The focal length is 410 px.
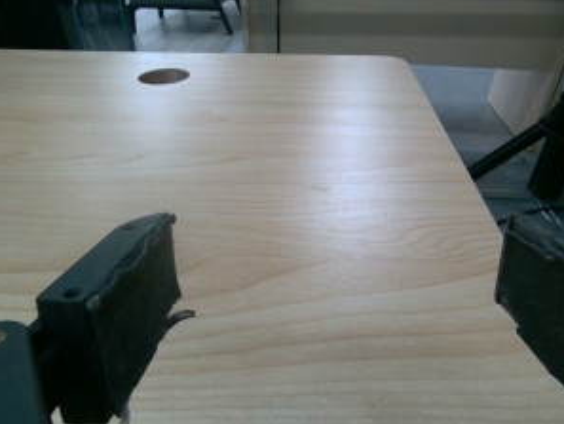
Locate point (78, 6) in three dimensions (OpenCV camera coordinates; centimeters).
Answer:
(-77.1, -78.0, 159.9)

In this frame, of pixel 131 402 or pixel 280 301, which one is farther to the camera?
pixel 280 301

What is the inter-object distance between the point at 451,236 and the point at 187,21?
397.0 centimetres

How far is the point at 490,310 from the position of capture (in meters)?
0.17

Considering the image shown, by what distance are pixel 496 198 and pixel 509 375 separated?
1.40m

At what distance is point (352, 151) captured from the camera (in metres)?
0.28

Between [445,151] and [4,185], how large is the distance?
0.28m

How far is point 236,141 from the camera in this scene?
294mm

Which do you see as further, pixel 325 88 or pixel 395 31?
pixel 395 31

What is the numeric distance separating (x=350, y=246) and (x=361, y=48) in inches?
59.31

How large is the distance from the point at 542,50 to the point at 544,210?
1.998 ft

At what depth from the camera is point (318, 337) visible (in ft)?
0.52

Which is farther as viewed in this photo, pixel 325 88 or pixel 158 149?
pixel 325 88

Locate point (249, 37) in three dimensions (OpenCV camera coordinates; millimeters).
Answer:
(-120, -654, 1551)

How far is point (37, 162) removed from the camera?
275mm

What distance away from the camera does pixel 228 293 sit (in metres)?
0.18

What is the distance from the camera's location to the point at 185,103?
356 millimetres

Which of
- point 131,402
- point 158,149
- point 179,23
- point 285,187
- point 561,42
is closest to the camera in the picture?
point 131,402

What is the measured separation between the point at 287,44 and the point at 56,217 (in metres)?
1.49

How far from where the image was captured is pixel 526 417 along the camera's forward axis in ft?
0.42

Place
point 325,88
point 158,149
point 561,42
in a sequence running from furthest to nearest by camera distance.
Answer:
point 561,42 > point 325,88 > point 158,149

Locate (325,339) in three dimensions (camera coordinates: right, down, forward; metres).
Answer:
(0.017, 0.049, 0.157)

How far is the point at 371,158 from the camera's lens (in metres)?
0.27
